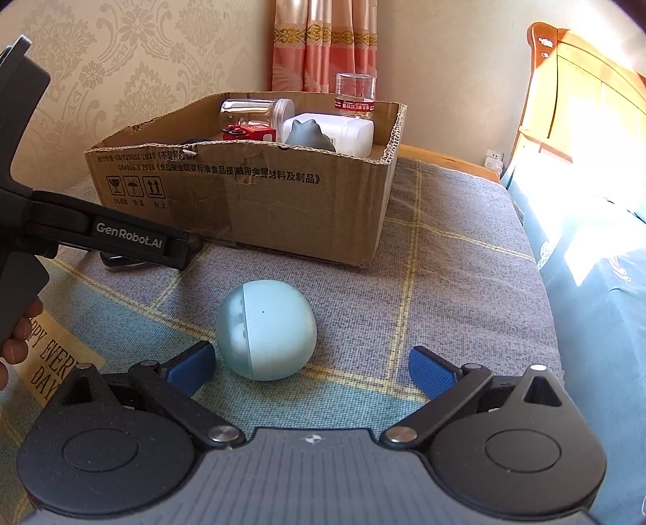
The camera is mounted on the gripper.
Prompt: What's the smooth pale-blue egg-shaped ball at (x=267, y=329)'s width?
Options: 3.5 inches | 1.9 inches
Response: 1.9 inches

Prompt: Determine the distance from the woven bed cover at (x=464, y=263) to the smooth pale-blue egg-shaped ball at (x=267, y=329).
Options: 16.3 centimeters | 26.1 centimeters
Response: 16.3 centimeters

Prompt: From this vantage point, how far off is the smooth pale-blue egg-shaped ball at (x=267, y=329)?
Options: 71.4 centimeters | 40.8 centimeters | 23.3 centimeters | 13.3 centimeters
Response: 13.3 centimeters

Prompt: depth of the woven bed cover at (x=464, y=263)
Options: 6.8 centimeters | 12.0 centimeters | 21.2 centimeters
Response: 21.2 centimeters

